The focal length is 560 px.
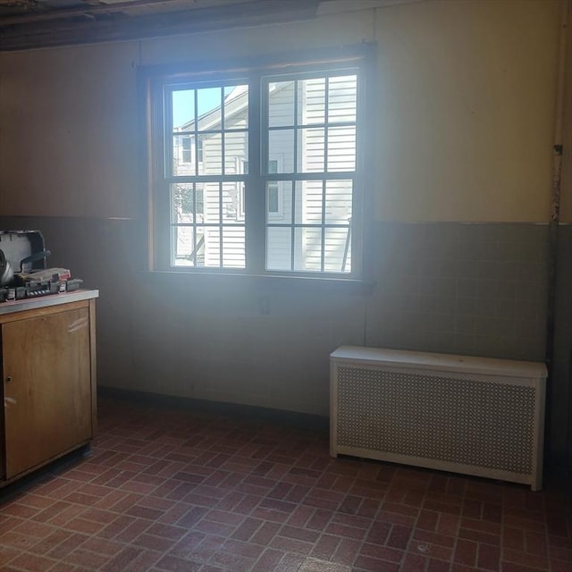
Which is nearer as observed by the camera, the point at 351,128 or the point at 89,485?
the point at 89,485

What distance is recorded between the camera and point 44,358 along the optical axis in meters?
3.23

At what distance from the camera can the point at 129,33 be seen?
4.35m

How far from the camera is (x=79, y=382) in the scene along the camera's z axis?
3.51 meters

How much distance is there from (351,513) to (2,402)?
1938 mm

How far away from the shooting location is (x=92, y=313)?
3590 mm

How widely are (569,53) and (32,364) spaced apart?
3.62 meters

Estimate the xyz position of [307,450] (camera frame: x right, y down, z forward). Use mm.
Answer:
(148, 1107, 3803)

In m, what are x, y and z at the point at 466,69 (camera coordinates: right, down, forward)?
(1.16, -1.39, 3.62)

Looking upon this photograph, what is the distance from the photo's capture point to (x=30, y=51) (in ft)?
15.8

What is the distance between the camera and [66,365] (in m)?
3.39

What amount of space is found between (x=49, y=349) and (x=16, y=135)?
2583 millimetres

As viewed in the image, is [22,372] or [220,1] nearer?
[22,372]

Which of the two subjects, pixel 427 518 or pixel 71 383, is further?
pixel 71 383

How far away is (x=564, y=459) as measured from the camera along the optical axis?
355cm

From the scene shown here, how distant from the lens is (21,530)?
278cm

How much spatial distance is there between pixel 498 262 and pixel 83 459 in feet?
9.69

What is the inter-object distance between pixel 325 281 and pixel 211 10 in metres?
2.10

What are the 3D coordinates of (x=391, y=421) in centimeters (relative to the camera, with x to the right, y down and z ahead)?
(67, 85, 354)

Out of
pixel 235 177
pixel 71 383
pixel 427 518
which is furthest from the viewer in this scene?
pixel 235 177

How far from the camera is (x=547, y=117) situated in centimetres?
347

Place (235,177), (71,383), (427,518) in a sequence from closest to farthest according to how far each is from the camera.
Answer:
(427,518)
(71,383)
(235,177)

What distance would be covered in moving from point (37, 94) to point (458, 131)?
11.6 ft
